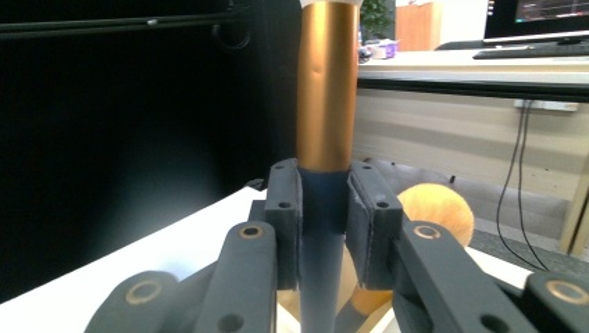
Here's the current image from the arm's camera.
Operator: Give me the range from the camera to pixel (x=498, y=240).
Robot: Approx. 1.278 m.
Operator: Can you tell if pixel (x=452, y=114) is more than 0.6 m away from the camera?
Robot: Yes.
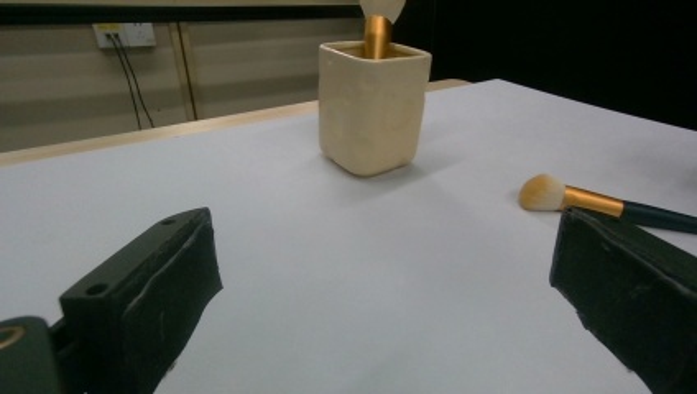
Operator: Give me the range from the camera to pixel (x=262, y=30).
Robot: Approx. 1.468 m.
Operator: Can you tell if pixel (x=97, y=219) is more than 0.4 m away from the camera?
Robot: No.
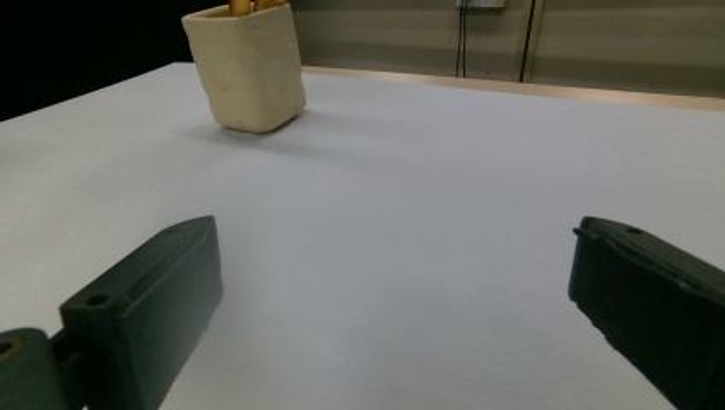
Operator: Give me the range from the camera to pixel (x=264, y=299).
Robot: Approx. 0.200 m.
Operator: Can you tell if pixel (x=655, y=130) is more than 0.14 m away from the camera?
Robot: Yes.
